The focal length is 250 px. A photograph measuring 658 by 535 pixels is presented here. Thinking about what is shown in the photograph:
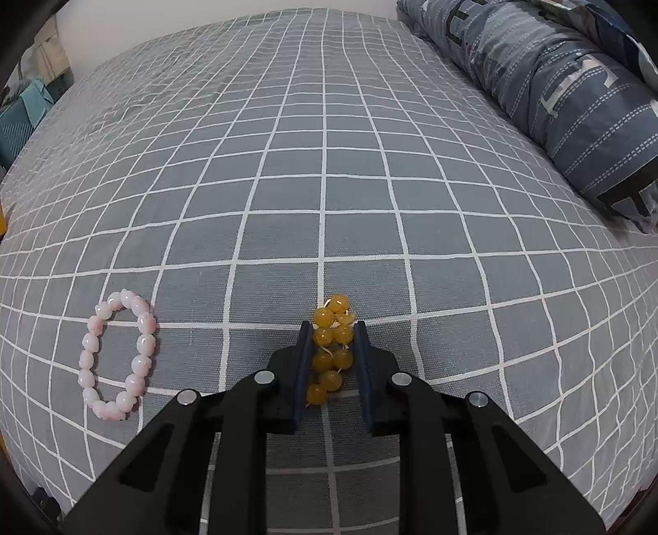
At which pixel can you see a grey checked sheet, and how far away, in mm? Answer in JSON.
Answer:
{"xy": [329, 185], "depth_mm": 173}

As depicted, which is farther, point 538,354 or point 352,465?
point 538,354

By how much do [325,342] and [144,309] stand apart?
101mm

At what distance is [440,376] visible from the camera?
11.1cm

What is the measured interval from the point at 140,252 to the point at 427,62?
2.094ft

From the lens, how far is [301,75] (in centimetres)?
30.8

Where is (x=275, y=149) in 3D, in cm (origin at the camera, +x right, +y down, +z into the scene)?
(-5.2, -10.1, 19.5)

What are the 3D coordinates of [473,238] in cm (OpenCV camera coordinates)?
(9.4, -2.0, 15.5)

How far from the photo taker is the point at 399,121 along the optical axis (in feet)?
0.788

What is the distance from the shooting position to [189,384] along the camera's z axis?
0.325 feet

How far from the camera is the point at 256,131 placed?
8.38 inches

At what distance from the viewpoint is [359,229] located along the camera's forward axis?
6.04 inches

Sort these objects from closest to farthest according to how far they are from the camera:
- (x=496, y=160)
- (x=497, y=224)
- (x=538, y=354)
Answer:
(x=538, y=354) → (x=497, y=224) → (x=496, y=160)

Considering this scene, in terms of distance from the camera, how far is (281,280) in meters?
0.132

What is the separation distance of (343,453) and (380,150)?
21.9 centimetres

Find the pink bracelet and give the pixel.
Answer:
(119, 353)

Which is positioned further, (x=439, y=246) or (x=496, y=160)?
(x=496, y=160)

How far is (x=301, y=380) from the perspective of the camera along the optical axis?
0.074 meters

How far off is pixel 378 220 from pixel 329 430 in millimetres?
124
